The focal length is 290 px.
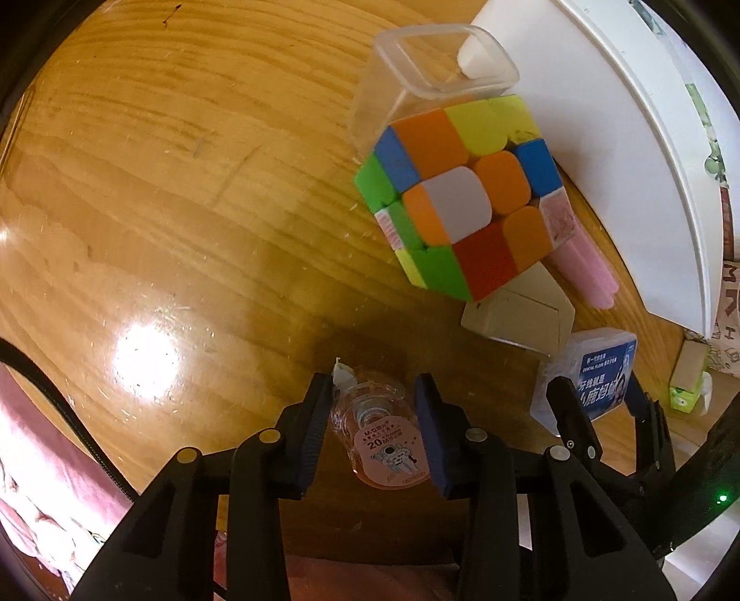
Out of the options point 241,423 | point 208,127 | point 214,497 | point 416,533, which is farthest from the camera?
point 416,533

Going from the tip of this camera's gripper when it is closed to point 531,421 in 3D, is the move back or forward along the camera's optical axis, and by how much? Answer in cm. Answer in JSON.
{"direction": "forward", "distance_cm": 3.4}

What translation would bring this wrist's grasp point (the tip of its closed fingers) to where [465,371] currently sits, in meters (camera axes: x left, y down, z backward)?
(-0.050, -0.002, -0.011)

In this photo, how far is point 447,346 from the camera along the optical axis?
136mm

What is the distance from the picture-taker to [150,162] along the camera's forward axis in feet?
0.292

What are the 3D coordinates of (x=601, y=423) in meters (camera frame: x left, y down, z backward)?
(-0.227, 0.112, -0.194)

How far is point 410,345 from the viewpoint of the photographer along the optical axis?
0.432ft

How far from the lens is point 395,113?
2.59 inches

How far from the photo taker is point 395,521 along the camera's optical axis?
155 mm

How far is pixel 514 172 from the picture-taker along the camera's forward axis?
7.0 cm

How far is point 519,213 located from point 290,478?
9.6 cm

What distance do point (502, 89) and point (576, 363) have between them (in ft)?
0.457

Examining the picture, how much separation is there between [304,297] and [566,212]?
0.107m

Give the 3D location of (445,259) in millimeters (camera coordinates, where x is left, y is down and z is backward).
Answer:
(-21, -14, -77)

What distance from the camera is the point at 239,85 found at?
9.1 centimetres

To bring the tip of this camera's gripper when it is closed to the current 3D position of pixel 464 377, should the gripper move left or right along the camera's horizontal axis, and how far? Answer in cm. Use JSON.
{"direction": "right", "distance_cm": 5.0}

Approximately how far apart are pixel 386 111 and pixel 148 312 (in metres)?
0.127

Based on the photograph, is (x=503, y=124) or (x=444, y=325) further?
(x=444, y=325)

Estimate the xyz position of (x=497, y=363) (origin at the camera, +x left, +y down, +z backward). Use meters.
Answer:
(-0.071, 0.030, -0.146)

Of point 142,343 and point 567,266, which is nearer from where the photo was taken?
point 142,343

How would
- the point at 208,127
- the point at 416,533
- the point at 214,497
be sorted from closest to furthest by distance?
the point at 214,497 < the point at 208,127 < the point at 416,533

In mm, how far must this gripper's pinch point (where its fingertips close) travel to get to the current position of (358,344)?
20

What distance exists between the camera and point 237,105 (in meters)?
0.094

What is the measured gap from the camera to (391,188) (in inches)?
3.25

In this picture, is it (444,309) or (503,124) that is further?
(444,309)

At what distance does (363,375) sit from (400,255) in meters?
0.051
